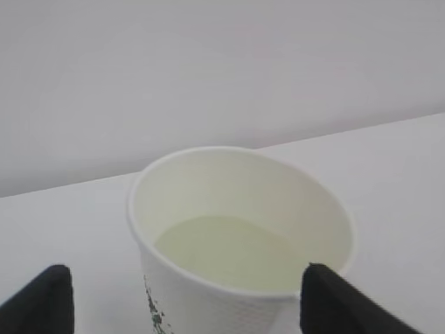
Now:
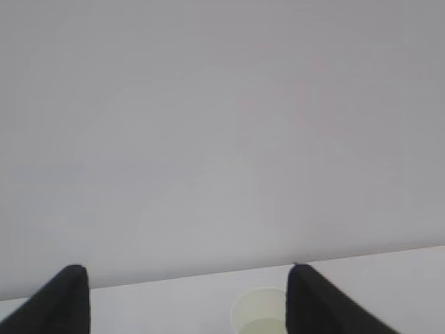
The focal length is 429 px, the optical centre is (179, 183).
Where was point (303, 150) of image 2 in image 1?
out of view
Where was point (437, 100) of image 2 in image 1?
out of view
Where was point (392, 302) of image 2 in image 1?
[368, 192]
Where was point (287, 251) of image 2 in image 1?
[205, 141]
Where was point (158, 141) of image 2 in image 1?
out of view
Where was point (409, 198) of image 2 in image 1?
[370, 49]
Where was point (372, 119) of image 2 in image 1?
out of view
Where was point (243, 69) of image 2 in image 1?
out of view
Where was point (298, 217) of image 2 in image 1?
[223, 79]
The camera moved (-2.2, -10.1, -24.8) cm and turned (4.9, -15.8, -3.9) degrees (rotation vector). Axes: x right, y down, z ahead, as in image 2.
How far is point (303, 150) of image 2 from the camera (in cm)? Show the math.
Same point in image 1: out of view, so can't triangulate
Depth by eye ≈ 54.3 cm
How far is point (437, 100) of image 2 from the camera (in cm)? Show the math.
Same point in image 1: out of view, so can't triangulate
Depth by eye ≈ 52.6 cm
